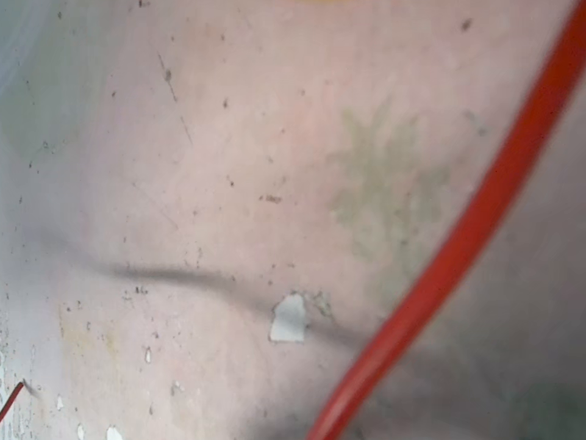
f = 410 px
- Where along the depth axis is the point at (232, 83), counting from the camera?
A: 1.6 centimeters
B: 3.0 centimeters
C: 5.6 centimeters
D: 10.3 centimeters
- D
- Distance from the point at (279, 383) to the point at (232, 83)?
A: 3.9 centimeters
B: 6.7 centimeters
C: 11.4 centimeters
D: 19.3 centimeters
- B
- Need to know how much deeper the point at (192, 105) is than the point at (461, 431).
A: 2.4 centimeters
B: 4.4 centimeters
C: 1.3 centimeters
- B
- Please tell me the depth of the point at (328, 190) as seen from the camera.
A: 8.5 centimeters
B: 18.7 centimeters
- A
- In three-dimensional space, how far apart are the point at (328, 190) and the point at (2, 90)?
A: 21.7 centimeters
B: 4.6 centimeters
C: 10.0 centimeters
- A
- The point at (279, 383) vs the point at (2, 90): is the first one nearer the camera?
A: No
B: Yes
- B
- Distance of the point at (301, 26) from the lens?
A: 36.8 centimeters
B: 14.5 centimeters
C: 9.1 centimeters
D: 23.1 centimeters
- C
